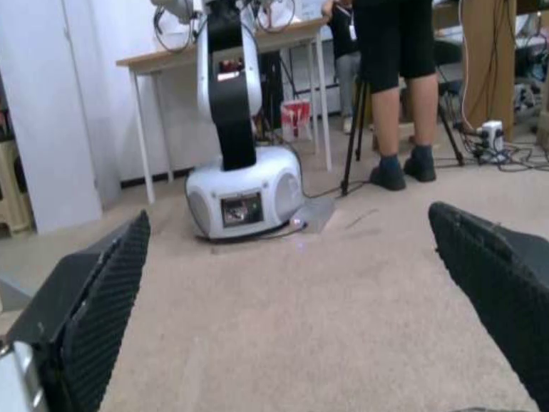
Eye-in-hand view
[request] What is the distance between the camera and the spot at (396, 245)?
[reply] Roughly 108.5 cm from the viewpoint.
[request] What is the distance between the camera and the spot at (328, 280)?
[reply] Roughly 97.3 cm from the viewpoint.
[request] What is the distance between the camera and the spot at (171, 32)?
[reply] Roughly 186.2 cm from the viewpoint.
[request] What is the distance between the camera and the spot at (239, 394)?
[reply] Roughly 66.5 cm from the viewpoint.
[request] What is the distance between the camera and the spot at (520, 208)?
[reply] Roughly 116.7 cm from the viewpoint.
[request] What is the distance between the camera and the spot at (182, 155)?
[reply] Roughly 215.9 cm from the viewpoint.
